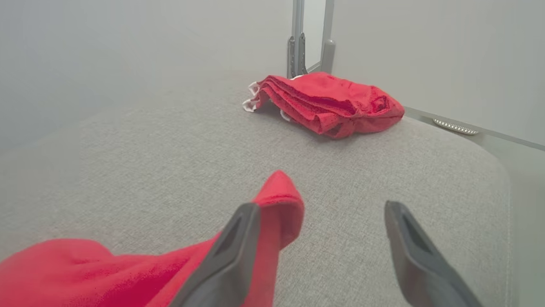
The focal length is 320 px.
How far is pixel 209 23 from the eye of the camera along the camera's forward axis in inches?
34.45

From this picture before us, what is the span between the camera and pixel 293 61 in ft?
3.964

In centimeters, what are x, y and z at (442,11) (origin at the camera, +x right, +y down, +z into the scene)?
(45.8, -38.9, 83.5)

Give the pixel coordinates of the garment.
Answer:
[43, 304]

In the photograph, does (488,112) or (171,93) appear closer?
(171,93)

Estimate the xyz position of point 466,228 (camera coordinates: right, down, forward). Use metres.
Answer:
(0.179, 0.068, 0.264)

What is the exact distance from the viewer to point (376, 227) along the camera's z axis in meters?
0.259

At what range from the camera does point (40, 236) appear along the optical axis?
0.245 meters

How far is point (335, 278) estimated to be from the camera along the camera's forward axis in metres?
0.217

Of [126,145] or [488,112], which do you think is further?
[488,112]

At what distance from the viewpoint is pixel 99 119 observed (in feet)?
1.356

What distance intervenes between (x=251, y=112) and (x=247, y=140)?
2.59 inches

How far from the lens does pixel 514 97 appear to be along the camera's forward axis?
2.564ft

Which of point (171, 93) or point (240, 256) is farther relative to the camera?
point (171, 93)

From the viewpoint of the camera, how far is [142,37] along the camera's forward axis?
0.748 m

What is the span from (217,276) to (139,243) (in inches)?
7.17

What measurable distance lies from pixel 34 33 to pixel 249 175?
1.672 ft

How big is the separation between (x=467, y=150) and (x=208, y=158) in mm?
309
